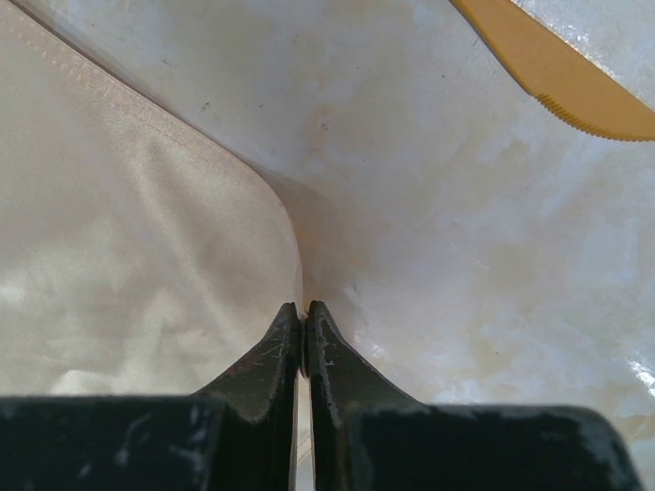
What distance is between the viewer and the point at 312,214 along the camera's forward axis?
145mm

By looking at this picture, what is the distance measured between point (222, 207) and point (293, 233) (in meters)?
0.025

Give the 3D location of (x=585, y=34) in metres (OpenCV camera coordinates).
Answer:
(0.065, -0.053, 0.112)

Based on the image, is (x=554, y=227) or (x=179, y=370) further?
(x=179, y=370)

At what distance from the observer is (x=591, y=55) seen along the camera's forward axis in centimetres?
11.4

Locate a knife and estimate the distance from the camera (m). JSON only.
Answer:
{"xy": [564, 77], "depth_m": 0.116}

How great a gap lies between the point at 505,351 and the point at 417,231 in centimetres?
5.6

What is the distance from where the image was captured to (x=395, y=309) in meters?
0.156

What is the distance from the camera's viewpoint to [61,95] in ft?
0.456

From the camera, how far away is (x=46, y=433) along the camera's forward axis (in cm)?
3.1

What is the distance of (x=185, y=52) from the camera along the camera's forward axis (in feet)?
0.421

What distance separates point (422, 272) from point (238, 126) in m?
0.076

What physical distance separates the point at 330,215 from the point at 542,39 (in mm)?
76

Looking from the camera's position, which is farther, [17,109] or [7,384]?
[7,384]

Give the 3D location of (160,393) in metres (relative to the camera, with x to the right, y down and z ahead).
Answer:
(-0.076, 0.067, 0.198)

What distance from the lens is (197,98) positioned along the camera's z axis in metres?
0.134

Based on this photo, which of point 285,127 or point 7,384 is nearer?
point 285,127

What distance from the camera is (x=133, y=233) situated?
16.0 centimetres
